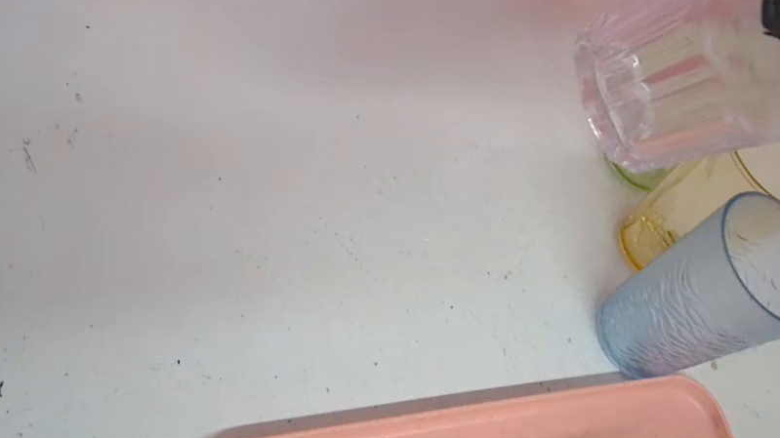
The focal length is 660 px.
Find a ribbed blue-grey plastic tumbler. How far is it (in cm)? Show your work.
Location: (739, 286)
Endpoints: (691, 230), (731, 352)
Span in the image = sqrt((731 - 691)^2 + (352 - 230)^2) = 128 px
Physical span ≈ 7.4 cm
Distance = focal length * physical span / span in the image = 660 * 7.4 / 128 = 38.2 cm
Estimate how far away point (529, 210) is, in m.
0.53
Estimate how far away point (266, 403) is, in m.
0.39
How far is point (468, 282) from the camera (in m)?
0.47
